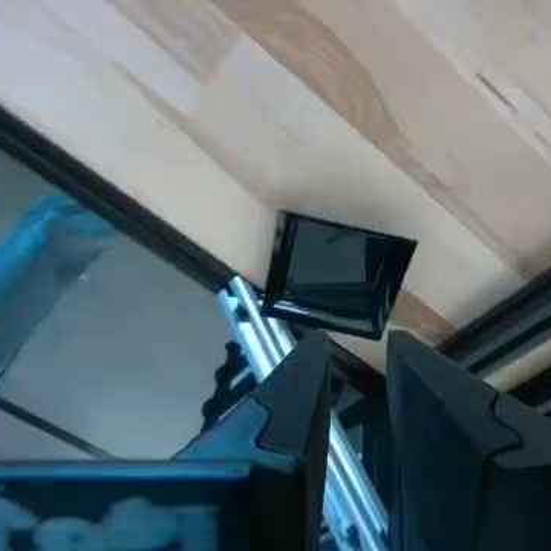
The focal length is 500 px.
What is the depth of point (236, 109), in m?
0.20
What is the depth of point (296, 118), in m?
0.20
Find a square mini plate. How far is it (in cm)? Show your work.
Location: (339, 267)
Edges: (272, 263), (398, 291)
Size in the image = √((398 - 272)² + (291 - 263)²) = 129 px
Actual size ≈ 6.1 cm
Depth = focal length × actual size / size in the image = 500 × 6.1 / 129 = 23.6 cm
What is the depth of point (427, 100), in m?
0.19
